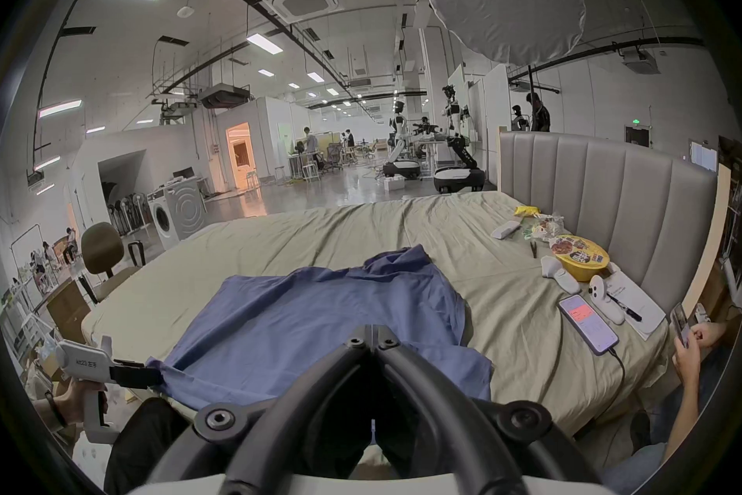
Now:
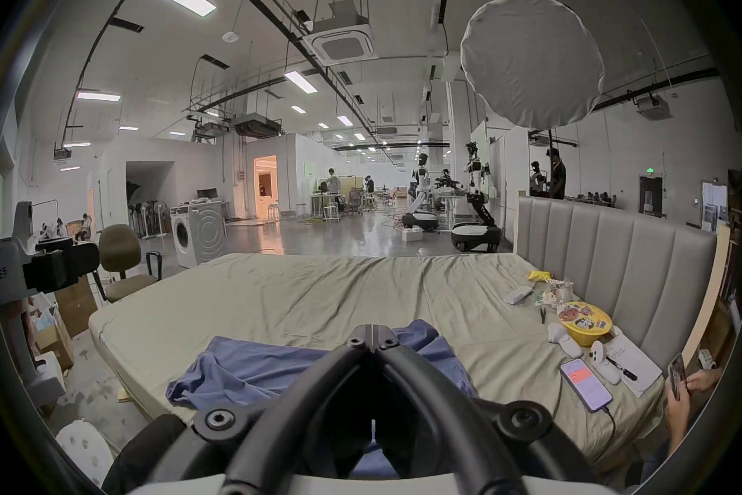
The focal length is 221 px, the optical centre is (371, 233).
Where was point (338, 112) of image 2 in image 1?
[307, 69]
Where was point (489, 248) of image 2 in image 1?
[473, 190]
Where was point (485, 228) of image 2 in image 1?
[468, 171]
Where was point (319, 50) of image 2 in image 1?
[281, 9]
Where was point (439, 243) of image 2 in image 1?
[422, 189]
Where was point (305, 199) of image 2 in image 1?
[283, 162]
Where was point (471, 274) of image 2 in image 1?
[454, 212]
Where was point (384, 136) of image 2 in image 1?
[359, 89]
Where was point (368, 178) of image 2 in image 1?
[347, 132]
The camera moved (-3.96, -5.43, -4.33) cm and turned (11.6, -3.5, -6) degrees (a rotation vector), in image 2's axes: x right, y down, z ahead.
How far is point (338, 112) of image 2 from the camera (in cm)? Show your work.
Same point in image 1: (307, 69)
Lens distortion: too large to triangulate
Depth by eye ~ 728.9 cm
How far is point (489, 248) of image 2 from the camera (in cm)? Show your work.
Same point in image 1: (473, 190)
Lens distortion: too large to triangulate
Depth by eye ~ 274.3 cm
